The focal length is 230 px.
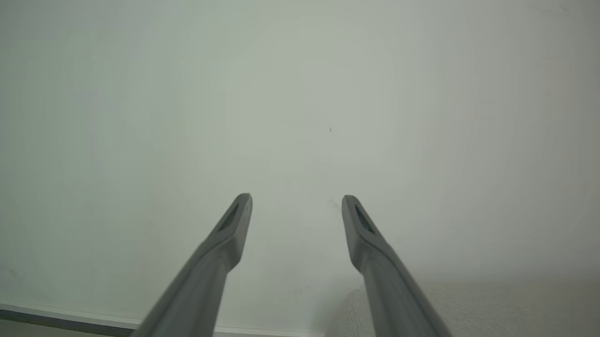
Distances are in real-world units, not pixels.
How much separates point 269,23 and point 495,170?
0.540m

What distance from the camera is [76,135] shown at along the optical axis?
0.501 metres

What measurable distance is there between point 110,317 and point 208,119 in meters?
0.625

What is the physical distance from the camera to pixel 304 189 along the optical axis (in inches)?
19.80

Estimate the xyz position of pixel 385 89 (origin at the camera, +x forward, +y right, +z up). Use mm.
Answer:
(441, 168, 189)

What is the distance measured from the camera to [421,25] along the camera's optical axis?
404mm

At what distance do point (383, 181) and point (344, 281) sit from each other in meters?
0.259

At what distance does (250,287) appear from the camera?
574 mm

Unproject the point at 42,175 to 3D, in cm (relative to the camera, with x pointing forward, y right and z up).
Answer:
(53.0, -62.0, 2.7)

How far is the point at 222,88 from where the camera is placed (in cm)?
46.1

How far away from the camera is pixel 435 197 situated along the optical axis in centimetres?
49.0

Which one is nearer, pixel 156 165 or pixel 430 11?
pixel 430 11

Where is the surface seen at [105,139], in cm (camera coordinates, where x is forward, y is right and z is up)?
(50.0, -42.7, 10.6)

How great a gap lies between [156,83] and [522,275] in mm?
939

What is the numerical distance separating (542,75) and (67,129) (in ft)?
3.262

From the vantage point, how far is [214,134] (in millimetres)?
484

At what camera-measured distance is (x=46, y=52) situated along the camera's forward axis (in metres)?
0.461

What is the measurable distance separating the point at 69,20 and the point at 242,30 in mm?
372

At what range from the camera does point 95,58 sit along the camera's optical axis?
45.9cm

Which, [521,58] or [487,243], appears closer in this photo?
[521,58]
